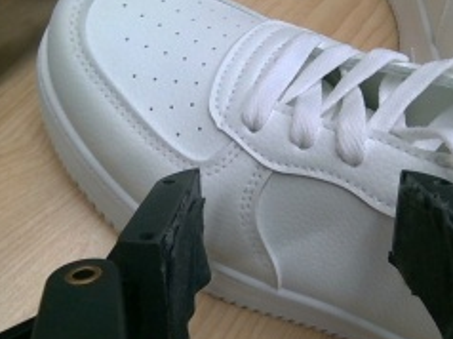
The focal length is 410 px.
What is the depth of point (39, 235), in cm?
16.0
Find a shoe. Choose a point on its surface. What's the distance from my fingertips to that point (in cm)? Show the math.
Where the fingertips would meet: pixel (296, 219), depth: about 11.2 cm
Shoe: pixel (187, 84), depth: about 14.0 cm
Ahead = object depth - fingertip depth = 14.0 - 11.2 = 2.8 cm
Right of the fingertips: about -3.4 cm
Down from the fingertips: about -4.4 cm
Straight-line distance = sqrt(ahead^2 + right^2 + down^2) = sqrt(2.8^2 + (-3.4)^2 + (-4.4)^2) = 6.2 cm
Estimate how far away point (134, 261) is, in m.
0.073
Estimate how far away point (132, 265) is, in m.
0.073
